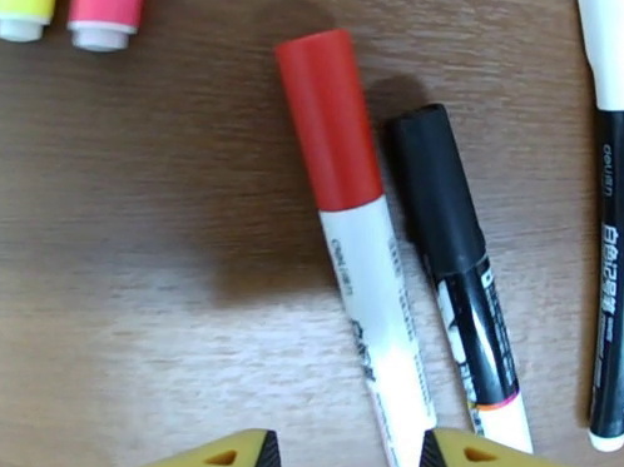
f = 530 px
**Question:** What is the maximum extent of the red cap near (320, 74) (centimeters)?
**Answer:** Somewhere around 4 centimeters.

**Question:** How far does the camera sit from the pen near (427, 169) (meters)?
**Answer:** 0.12 meters.

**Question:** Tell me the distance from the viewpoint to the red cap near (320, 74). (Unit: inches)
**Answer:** Depth: 4 inches.

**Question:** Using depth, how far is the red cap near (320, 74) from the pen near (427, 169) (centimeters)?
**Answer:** approx 3 centimeters

